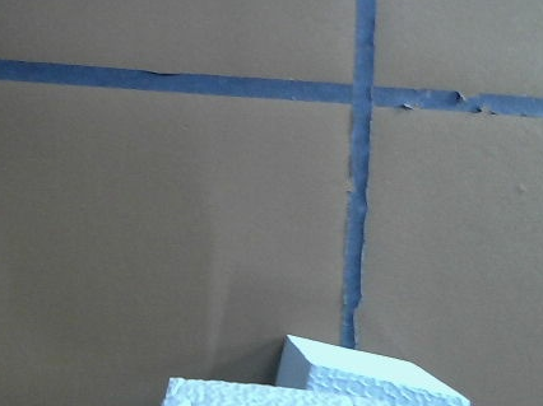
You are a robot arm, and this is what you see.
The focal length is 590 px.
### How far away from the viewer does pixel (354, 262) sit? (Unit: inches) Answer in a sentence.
In this image, the depth of pixel (354, 262) is roughly 11.2 inches.

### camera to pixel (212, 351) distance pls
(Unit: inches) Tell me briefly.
The scene depth at pixel (212, 351) is 10.8 inches.

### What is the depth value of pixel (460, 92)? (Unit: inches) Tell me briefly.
Pixel (460, 92) has a depth from the camera of 11.6 inches.

